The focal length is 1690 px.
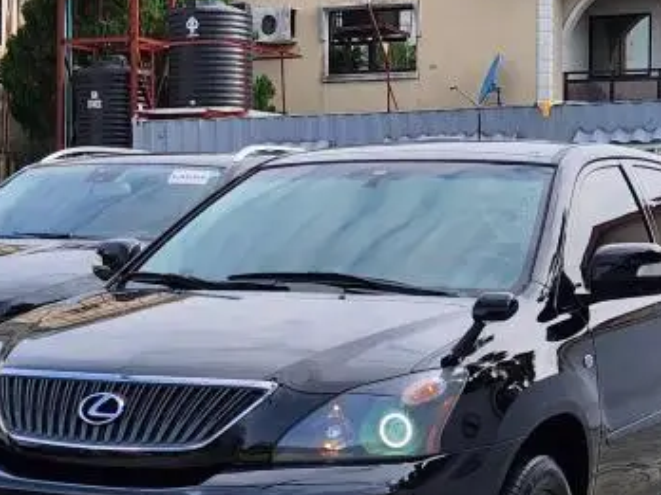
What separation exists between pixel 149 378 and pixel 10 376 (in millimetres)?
482

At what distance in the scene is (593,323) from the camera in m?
5.46

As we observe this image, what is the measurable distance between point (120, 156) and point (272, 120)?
1322cm

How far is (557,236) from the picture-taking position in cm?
561

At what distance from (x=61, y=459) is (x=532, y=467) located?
133 centimetres

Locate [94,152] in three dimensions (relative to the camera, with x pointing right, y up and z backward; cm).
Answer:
(-146, 59, -1045)

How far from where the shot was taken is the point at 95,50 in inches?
1237

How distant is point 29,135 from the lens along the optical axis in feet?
110

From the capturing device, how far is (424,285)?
5.38 meters

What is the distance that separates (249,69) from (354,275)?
22944 millimetres

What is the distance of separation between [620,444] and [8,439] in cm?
200

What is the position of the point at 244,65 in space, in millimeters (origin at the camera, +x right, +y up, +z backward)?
(-1425, 3006, -27837)

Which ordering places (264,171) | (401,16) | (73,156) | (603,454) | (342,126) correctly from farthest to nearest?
(401,16) > (342,126) > (73,156) > (264,171) > (603,454)

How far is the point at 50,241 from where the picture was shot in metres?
8.79

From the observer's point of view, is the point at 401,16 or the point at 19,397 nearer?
the point at 19,397

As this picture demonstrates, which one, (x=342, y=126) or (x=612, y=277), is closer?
(x=612, y=277)

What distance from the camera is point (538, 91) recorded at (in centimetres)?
3074

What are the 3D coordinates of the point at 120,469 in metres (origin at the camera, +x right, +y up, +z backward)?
(-0.56, -0.60, -4.54)

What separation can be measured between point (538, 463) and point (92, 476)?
50.4 inches

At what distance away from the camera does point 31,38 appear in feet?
106

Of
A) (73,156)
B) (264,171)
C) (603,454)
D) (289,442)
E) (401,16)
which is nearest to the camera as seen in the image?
(289,442)

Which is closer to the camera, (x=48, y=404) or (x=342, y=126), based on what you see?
(x=48, y=404)

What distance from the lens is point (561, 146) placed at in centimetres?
620
